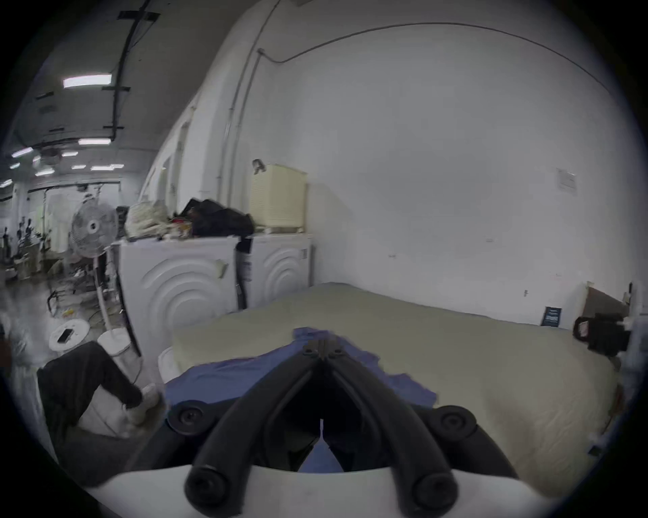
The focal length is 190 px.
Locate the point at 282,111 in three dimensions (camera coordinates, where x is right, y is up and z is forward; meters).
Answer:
(-0.455, 1.599, 1.635)

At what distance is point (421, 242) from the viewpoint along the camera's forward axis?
1137 millimetres

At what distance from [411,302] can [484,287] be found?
498mm

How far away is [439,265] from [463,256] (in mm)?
167

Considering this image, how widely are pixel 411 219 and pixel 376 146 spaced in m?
0.597

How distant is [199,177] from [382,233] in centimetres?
164.5

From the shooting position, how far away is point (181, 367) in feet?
1.460

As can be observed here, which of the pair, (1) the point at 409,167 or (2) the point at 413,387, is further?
(1) the point at 409,167

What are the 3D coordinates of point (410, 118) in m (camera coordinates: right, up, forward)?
(0.613, 1.005, 1.033)

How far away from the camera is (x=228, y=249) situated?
0.861m

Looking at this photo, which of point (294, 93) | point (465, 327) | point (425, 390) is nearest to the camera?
point (425, 390)

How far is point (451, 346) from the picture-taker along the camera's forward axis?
2.040ft

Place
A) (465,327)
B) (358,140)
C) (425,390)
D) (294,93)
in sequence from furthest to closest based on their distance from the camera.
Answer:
(294,93) > (358,140) > (465,327) > (425,390)

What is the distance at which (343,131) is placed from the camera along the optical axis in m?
1.324

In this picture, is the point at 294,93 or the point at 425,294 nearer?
the point at 425,294

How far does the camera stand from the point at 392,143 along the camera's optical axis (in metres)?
1.141

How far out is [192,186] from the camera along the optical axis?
1.509 metres

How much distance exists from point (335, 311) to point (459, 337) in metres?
0.612

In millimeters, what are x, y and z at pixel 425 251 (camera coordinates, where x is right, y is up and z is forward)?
(648, 57, 1128)

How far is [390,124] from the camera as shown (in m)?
1.118

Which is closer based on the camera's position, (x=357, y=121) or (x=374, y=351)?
(x=374, y=351)

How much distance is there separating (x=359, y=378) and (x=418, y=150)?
4.601 feet

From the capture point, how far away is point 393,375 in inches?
19.05
